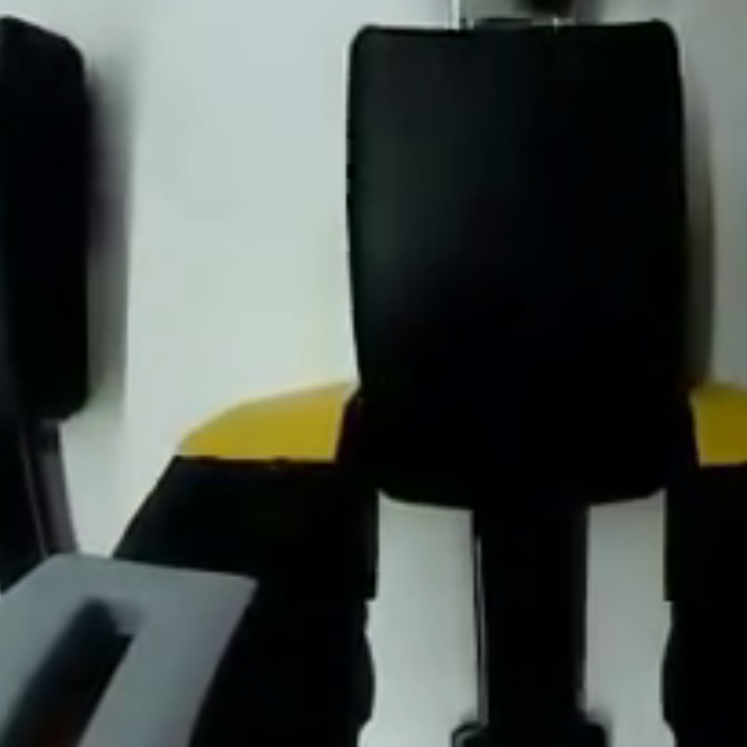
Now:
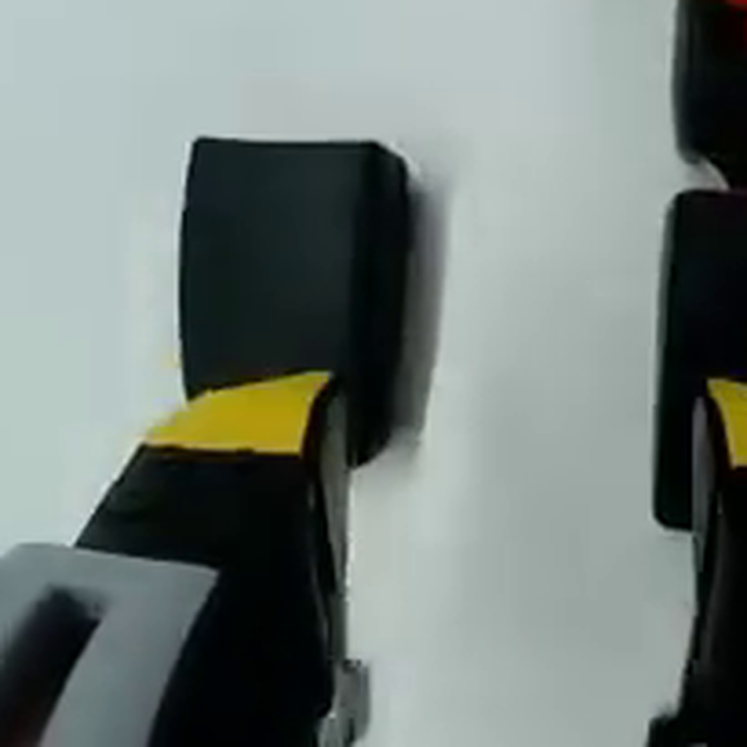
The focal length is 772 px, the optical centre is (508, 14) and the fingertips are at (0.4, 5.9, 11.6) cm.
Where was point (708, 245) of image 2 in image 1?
[404, 93]
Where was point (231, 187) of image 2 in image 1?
out of view
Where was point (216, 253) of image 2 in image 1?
out of view
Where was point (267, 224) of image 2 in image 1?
out of view
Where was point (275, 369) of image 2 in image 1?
out of view
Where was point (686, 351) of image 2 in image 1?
[382, 210]
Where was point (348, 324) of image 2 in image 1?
out of view
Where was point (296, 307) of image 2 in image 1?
out of view
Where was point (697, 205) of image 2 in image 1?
[385, 46]
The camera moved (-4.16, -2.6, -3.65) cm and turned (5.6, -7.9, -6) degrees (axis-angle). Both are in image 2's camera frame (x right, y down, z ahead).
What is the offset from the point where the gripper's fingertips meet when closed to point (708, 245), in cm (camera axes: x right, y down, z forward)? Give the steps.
In image 1: (404, 93)
Lens distortion: large, but it has little effect on this depth
With the camera's turn undone = (404, 93) rotated by (-5.6, 7.9, 6) degrees = (499, 163)
Parallax in x = 499 − 708 = -209 px
Pixels from centre = 499 − 508 = -9 px
Depth = (focal length × move right − pixels from centre × move ahead) ÷ parallax = (772 × (-4.16) − (-9) × (-3.65)) ÷ (-209) = (-3211.52 − 32.85) ÷ (-209) = -3244.37 ÷ (-209) = 15.5 cm
Right of the camera ≈ 4.2 cm
Down from the camera ≈ 4.9 cm
Offset = (right, down, depth) − fingertips = (4.2, 4.9, 15.5) − (0.4, 5.9, 11.6) = (3.8, -1.0, 3.9) cm
Between the fingers? no
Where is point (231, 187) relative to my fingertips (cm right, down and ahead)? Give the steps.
In image 1: out of view, so can't triangulate
Depth ≈ 16.3 cm
Right of the camera ≈ -6.2 cm
Down from the camera ≈ 3.9 cm
Offset = (right, down, depth) − fingertips = (-6.2, 3.9, 16.3) − (0.4, 5.9, 11.6) = (-6.6, -2.0, 4.7) cm
Between the fingers? no
